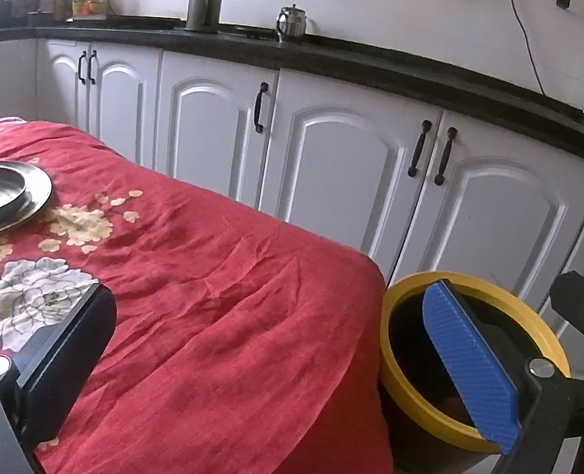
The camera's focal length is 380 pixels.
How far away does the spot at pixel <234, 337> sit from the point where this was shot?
0.275 m
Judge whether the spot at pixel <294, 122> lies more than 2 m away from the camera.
nope
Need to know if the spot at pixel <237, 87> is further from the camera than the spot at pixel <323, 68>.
yep
